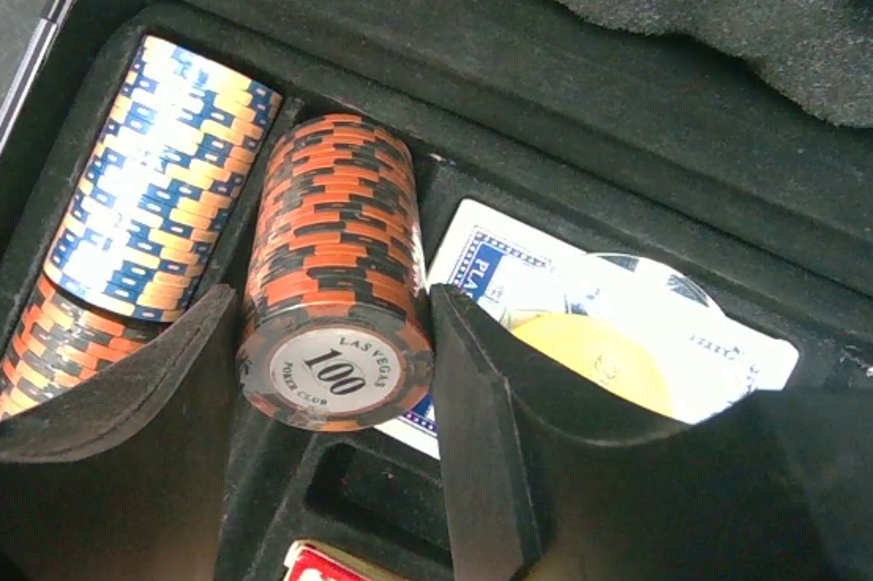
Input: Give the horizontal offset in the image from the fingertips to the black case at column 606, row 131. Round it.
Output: Right 5 centimeters.
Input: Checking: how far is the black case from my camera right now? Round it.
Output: 14 centimeters.
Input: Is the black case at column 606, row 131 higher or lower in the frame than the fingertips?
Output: Higher.
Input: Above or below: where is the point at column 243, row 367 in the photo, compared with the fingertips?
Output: Below.
